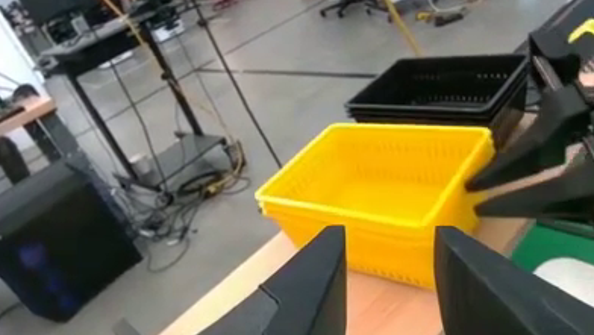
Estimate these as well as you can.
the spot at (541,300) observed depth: 0.2 ft
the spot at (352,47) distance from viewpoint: 13.3 ft
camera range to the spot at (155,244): 8.7 ft
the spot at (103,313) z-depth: 7.5 ft
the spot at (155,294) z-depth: 7.4 ft
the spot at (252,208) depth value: 8.4 ft
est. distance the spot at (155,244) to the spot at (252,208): 1.8 ft
